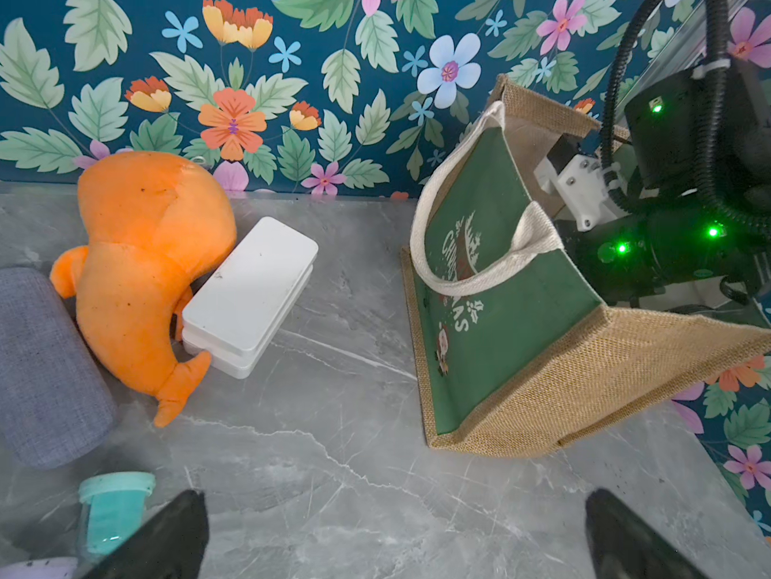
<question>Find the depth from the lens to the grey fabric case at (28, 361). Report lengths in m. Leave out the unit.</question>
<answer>0.271</answer>
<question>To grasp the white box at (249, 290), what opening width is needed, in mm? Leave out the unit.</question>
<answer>72</answer>
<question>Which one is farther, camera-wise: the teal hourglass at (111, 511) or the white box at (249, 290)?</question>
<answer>white box</answer>
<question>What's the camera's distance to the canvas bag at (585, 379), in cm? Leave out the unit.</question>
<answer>29.7</answer>
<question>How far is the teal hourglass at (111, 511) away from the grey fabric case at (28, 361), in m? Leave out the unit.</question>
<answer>0.115</answer>
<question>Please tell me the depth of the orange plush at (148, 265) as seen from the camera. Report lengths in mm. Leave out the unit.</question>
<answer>313</answer>
